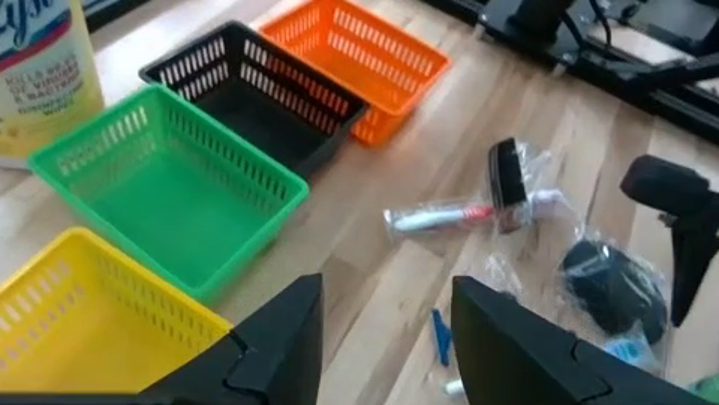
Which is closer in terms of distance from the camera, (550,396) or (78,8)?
(550,396)

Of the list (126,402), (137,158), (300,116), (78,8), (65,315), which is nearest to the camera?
(126,402)

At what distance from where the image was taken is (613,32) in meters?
0.706

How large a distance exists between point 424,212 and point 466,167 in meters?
0.084

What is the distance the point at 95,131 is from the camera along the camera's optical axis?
0.339m

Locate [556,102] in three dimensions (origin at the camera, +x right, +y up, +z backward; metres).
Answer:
(0.229, 0.116, -0.576)

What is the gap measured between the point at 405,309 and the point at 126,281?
194 mm

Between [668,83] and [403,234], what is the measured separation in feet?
1.384

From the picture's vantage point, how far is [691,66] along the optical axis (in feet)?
1.914

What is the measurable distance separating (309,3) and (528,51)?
11.26 inches

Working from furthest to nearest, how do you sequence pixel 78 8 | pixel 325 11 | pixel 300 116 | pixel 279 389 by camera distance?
pixel 325 11 > pixel 300 116 > pixel 78 8 > pixel 279 389

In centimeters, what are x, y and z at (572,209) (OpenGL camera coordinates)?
(20.5, -0.7, -47.1)

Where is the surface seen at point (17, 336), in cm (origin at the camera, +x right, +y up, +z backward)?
(-19.8, -7.8, -27.0)

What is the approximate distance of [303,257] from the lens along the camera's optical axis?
37.2 centimetres

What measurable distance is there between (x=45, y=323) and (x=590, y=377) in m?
0.318

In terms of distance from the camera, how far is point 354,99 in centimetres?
41.7

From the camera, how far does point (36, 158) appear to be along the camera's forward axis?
0.308 meters

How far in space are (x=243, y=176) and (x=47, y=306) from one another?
0.157 meters

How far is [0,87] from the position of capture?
0.303 m

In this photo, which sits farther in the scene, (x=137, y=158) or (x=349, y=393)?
(x=137, y=158)

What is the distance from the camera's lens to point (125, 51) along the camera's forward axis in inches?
18.52

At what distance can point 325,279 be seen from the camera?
365 millimetres

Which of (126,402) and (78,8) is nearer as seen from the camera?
(126,402)
